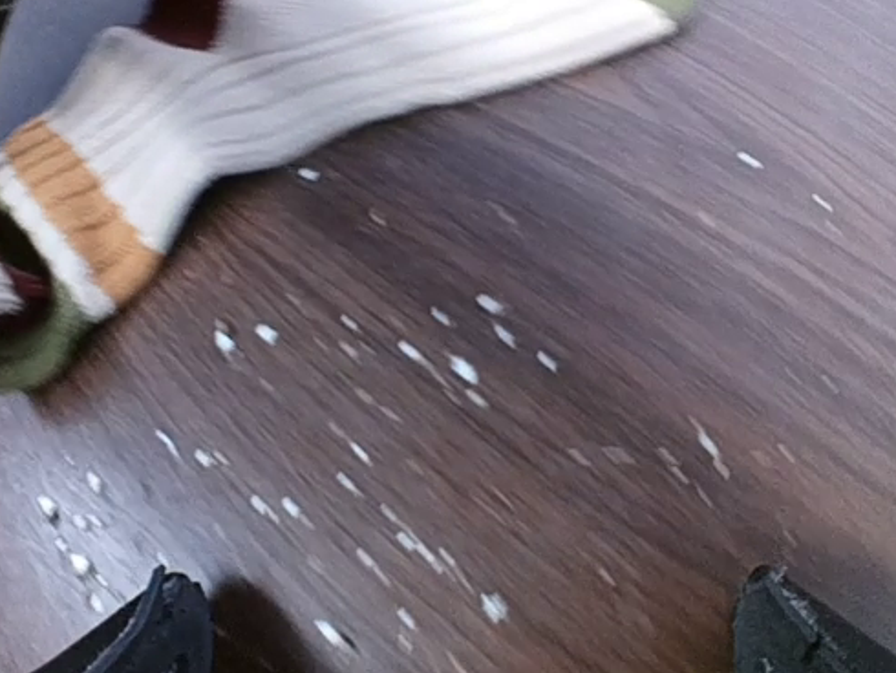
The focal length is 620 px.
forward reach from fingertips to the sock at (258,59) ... 9.8 centimeters.
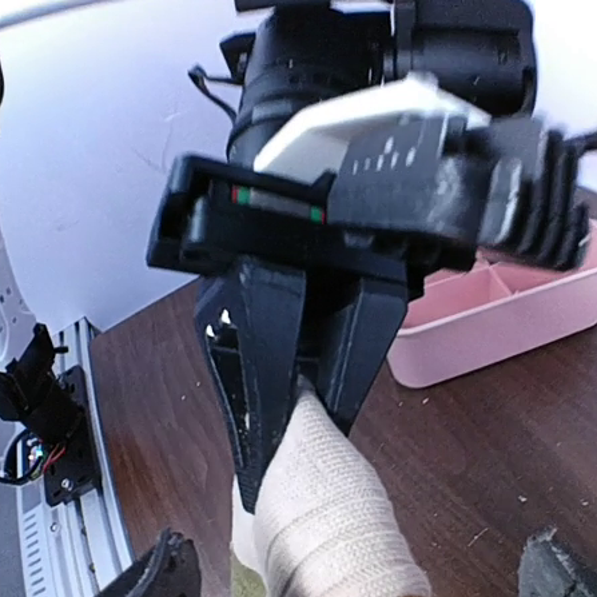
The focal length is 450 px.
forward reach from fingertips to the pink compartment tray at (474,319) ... 24.9 centimeters.
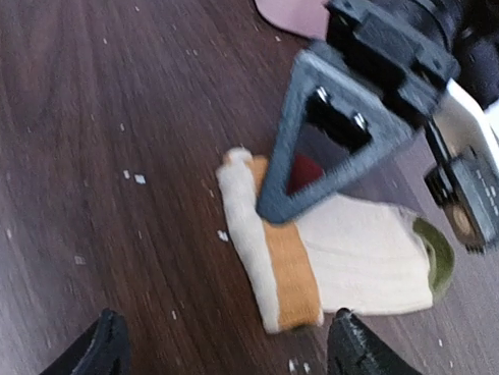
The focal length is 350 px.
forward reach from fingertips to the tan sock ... 8.8 centimeters.
